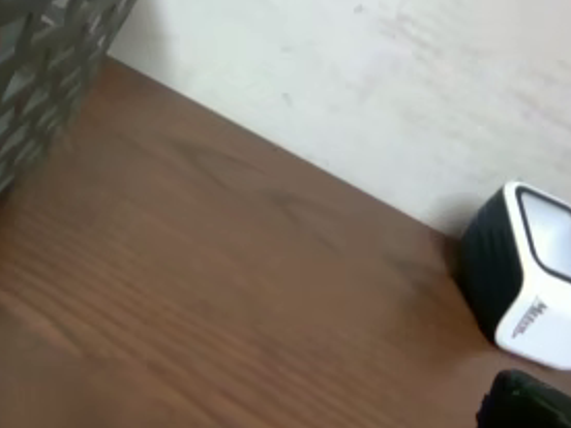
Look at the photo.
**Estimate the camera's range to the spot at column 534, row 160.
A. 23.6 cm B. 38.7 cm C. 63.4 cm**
C. 63.4 cm

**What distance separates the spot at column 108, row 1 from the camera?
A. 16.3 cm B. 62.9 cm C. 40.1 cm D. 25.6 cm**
D. 25.6 cm

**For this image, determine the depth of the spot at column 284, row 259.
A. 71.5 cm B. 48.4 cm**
B. 48.4 cm

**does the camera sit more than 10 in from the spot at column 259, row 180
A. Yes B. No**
A. Yes

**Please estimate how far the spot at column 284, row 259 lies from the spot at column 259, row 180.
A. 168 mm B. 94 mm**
B. 94 mm

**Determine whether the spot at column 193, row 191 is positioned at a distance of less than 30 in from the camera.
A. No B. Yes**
B. Yes

